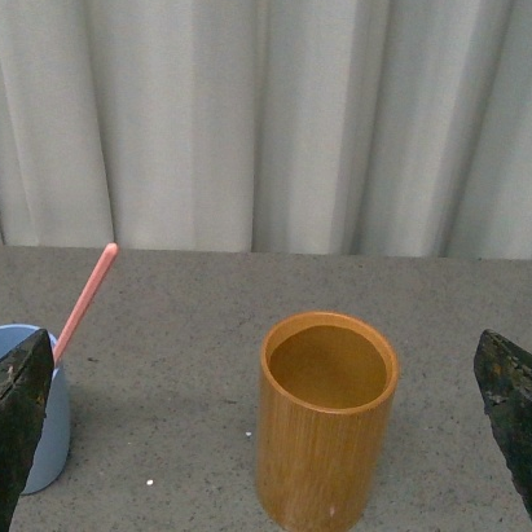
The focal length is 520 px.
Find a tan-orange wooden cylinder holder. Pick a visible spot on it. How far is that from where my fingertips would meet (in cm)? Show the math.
Where the fingertips would meet: at (251, 343), depth ≈ 10.0 cm
Tan-orange wooden cylinder holder: at (325, 421), depth ≈ 28.2 cm
Forward = object depth - fingertip depth = 28.2 - 10.0 = 18.2 cm
Right of the fingertips ≈ 5.5 cm
Down from the fingertips ≈ 8.4 cm
Straight-line distance = √(forward² + right² + down²) = √(18.2² + 5.5² + 8.4²) = 20.8 cm
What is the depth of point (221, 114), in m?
0.547
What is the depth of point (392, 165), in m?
0.618
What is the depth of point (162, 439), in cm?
40.9
